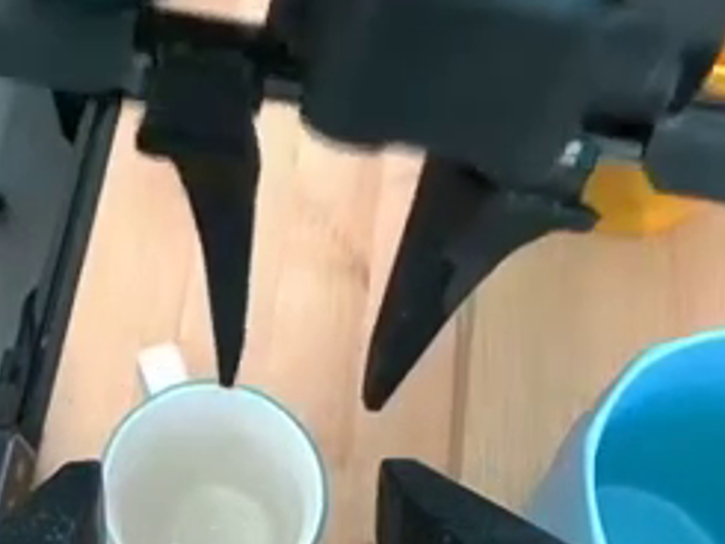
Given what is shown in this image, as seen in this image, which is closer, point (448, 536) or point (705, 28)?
point (448, 536)

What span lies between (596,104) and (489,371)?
1.058 ft

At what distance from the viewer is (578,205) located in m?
0.245

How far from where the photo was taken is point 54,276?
478 mm

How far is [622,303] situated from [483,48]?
0.375 meters

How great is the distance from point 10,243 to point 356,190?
952mm

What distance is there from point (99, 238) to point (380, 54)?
0.355m

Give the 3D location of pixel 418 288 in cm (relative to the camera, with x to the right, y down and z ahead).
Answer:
(1.3, 0.5, 25.5)

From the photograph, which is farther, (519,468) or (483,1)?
(519,468)

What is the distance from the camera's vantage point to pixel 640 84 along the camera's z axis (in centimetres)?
17.8

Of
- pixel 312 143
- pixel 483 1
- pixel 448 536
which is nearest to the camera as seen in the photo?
pixel 448 536

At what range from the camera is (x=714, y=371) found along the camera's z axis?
0.830 ft

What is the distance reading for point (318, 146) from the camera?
1.779 ft

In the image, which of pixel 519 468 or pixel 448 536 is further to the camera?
pixel 519 468

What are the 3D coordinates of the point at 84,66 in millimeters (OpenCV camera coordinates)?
(-60, -44, 202)

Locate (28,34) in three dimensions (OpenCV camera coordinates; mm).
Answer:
(-71, -51, 196)

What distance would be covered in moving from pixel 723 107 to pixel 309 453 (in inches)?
6.92

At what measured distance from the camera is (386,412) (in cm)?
47.2

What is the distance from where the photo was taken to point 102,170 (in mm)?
513

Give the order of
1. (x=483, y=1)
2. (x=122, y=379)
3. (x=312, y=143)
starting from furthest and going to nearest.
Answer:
(x=312, y=143)
(x=122, y=379)
(x=483, y=1)

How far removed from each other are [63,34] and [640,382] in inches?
6.07

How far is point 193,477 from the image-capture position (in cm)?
36.1

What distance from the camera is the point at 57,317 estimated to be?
46.7 centimetres
